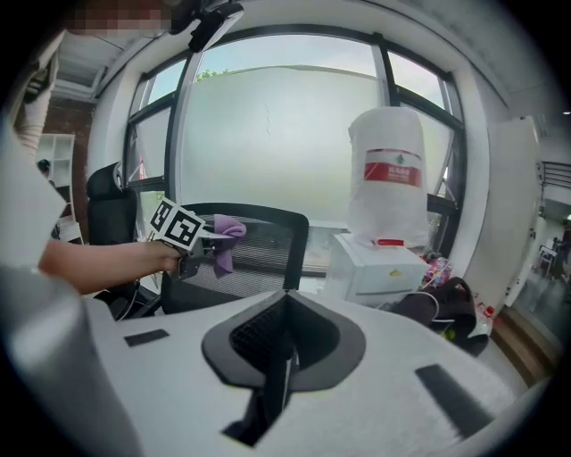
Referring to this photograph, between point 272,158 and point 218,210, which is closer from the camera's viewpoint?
point 218,210

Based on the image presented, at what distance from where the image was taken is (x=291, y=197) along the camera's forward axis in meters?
0.951

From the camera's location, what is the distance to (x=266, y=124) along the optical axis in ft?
2.710

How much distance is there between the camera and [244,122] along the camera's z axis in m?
0.829

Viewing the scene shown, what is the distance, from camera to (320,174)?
893 mm

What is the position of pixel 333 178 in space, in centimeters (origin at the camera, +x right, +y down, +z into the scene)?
(32.2, -32.5, 89.3)

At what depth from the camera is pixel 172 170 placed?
87.5 cm

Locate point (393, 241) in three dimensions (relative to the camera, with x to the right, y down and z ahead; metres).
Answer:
(0.364, 0.059, 0.388)

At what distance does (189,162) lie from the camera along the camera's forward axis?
0.927 m

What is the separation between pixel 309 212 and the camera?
0.972 m

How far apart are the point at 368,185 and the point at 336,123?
27.89 inches

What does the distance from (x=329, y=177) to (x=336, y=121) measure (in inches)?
16.19

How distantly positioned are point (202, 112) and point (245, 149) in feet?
1.870

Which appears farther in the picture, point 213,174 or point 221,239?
point 213,174

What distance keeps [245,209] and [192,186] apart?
0.936 metres

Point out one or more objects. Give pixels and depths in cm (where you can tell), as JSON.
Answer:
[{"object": "white box", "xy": [375, 264], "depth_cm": 34.8}, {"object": "wrapped roll", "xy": [389, 174], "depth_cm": 33.5}, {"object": "cloth", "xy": [226, 222], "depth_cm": 33.7}, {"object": "large window", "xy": [267, 135]}]

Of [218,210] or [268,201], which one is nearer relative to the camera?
[218,210]

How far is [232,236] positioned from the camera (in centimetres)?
33.3
